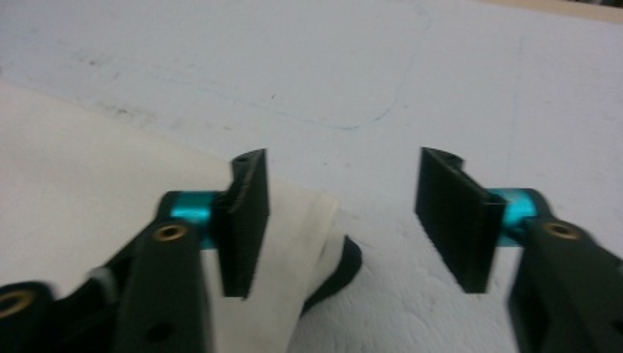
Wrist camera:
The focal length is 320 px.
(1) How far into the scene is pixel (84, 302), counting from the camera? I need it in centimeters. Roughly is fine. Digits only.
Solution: 6
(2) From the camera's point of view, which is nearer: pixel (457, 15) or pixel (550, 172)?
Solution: pixel (550, 172)
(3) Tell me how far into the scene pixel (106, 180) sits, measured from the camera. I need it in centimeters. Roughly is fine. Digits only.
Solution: 17
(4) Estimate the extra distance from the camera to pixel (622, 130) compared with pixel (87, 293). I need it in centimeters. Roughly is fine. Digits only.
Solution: 12
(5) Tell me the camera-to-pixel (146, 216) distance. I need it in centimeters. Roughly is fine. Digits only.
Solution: 16
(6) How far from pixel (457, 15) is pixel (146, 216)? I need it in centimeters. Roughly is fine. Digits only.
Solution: 29
